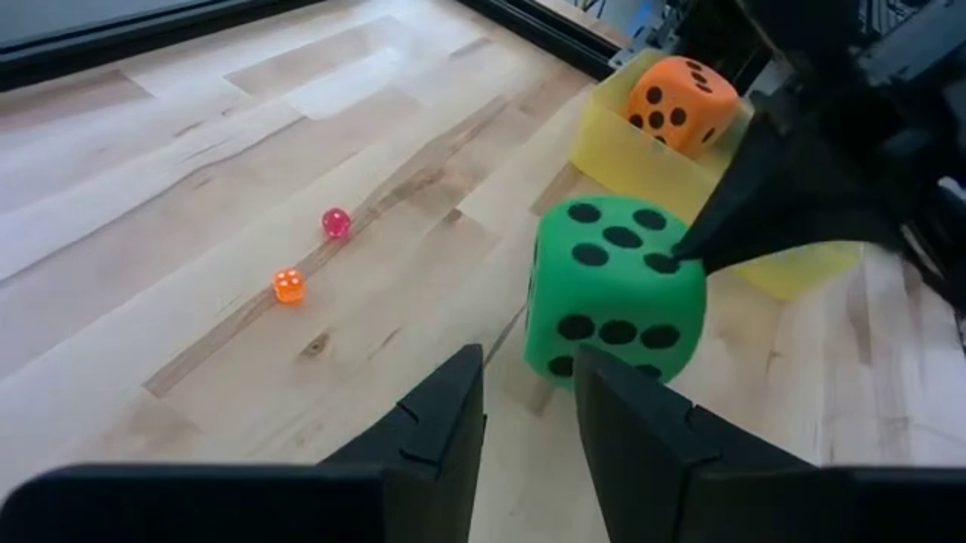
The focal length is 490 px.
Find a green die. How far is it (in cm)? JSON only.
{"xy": [619, 299], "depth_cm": 21.3}
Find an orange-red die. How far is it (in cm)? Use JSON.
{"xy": [682, 104], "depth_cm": 44.5}
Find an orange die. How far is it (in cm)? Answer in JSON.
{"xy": [290, 284], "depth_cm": 28.1}
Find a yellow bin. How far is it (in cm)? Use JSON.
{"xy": [619, 156], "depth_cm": 43.0}
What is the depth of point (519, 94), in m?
0.516
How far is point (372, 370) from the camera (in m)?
0.274
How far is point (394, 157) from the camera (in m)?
0.393
